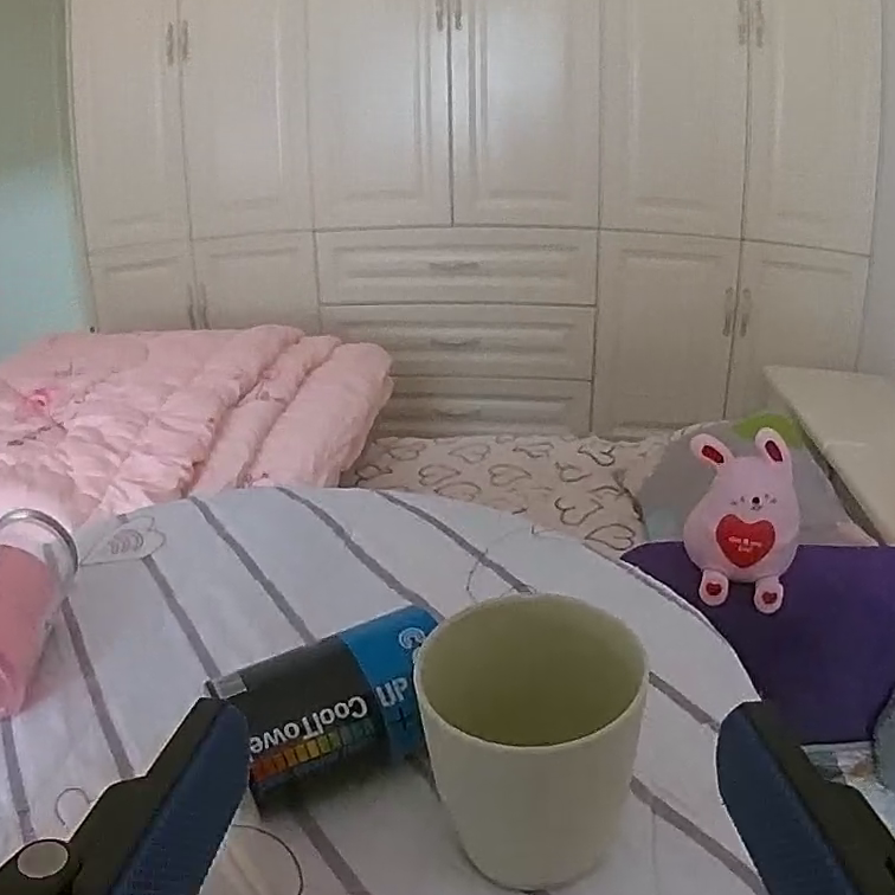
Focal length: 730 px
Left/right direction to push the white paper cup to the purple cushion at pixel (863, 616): right.
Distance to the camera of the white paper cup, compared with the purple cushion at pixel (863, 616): closer.
